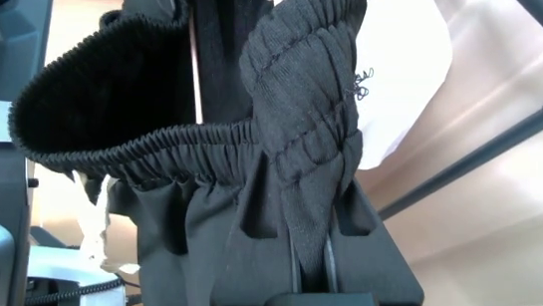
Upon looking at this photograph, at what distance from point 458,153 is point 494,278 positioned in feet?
0.769

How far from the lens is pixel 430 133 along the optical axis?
0.668 m

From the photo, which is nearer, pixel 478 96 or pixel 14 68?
pixel 14 68

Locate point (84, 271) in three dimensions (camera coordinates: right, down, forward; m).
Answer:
(-0.468, 0.297, 0.793)

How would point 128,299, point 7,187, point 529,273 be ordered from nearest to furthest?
point 7,187 → point 529,273 → point 128,299

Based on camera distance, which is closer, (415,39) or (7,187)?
(7,187)

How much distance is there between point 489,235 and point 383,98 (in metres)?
0.318

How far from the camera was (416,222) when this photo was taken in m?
0.735

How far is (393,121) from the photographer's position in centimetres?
60.3

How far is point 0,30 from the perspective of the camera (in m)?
0.355

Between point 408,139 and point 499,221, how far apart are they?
0.787 ft

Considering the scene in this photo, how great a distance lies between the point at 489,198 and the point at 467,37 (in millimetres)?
293

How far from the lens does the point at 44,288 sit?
30.08 inches

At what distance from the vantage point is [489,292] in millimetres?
582

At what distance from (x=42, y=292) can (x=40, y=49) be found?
2.173ft

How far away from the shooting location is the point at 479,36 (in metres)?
0.546

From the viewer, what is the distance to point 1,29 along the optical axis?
14.01 inches

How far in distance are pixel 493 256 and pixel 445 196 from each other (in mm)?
134

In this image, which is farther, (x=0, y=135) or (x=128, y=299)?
(x=128, y=299)

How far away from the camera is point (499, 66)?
0.529 meters

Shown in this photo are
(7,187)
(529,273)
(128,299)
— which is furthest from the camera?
(128,299)

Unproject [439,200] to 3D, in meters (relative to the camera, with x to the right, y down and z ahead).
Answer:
(0.353, 0.101, 0.671)

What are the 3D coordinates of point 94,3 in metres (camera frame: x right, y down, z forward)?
(-0.763, -0.644, 1.357)
